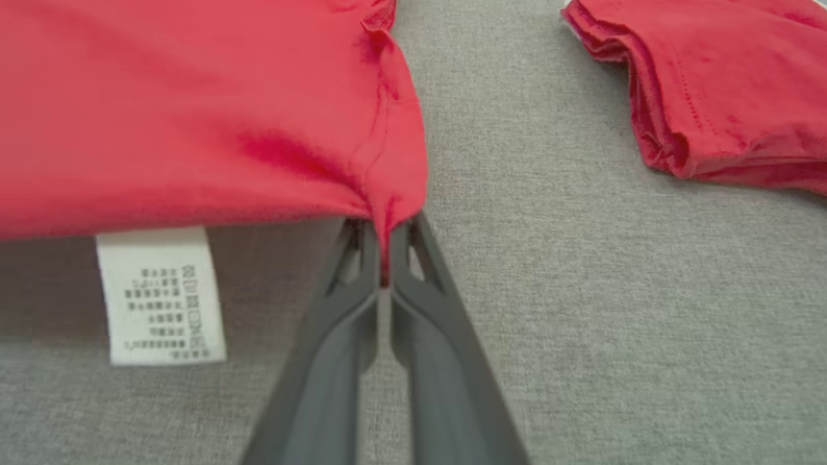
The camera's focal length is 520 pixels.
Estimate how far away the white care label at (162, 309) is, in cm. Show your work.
Physical span ≈ 2.9 cm
Edge pixels: (152, 231), (169, 364)
Span in the image = √((169 − 152)² + (364 − 231)²) = 134 px
Depth = focal length × physical span ÷ span in the image = 520 × 2.9 ÷ 134 = 11.3 cm
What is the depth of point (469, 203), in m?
0.205
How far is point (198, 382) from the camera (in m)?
0.158
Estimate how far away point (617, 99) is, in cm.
25.6
